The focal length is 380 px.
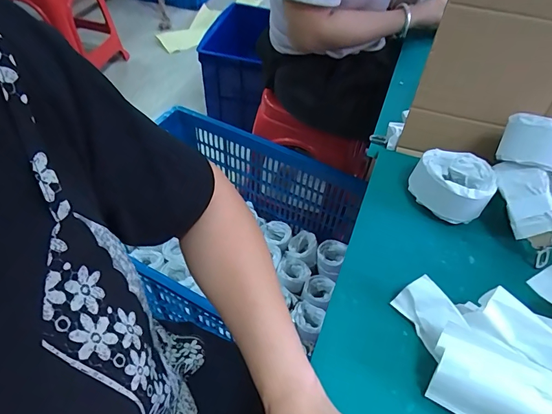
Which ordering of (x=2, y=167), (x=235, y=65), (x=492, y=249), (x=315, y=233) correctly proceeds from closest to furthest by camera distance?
(x=2, y=167), (x=492, y=249), (x=315, y=233), (x=235, y=65)

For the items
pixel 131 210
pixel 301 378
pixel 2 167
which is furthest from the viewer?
pixel 301 378

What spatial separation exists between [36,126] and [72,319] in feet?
0.341

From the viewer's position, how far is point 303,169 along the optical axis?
1.057m

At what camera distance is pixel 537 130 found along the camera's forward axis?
16.96 inches

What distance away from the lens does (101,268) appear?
0.225 m

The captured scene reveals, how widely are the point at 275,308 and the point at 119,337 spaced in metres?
0.143

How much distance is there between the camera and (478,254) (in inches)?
18.26

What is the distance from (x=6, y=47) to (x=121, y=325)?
161 mm

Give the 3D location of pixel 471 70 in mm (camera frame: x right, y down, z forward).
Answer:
(333, -233, 642)

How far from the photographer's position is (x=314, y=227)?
3.954 ft

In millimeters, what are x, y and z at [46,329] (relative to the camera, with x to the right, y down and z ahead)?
(-118, 63, 196)

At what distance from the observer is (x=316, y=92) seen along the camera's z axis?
0.847 metres

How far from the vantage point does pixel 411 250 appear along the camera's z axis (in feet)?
1.516

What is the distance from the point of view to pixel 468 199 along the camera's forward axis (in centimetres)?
44.6

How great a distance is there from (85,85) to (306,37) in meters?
0.607

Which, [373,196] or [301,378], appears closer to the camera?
[301,378]

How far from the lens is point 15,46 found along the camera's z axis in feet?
0.612

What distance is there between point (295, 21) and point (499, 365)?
2.197ft

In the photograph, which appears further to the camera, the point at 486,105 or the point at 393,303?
the point at 486,105

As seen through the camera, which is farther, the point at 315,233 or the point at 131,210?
the point at 315,233

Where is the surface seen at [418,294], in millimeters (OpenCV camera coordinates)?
(150, 92, 398)

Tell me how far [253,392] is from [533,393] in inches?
12.99
